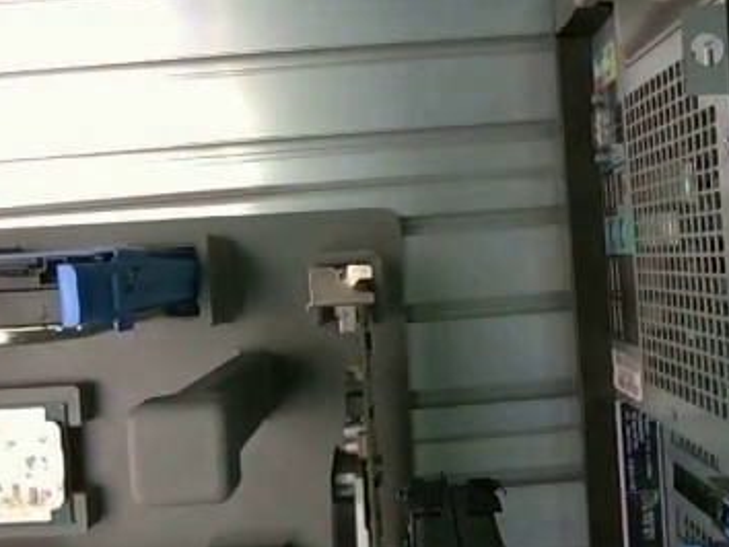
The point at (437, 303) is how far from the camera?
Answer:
36.9 cm
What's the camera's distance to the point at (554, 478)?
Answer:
36.8 cm
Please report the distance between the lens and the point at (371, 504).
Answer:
29.1 cm
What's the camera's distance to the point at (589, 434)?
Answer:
35.2 cm
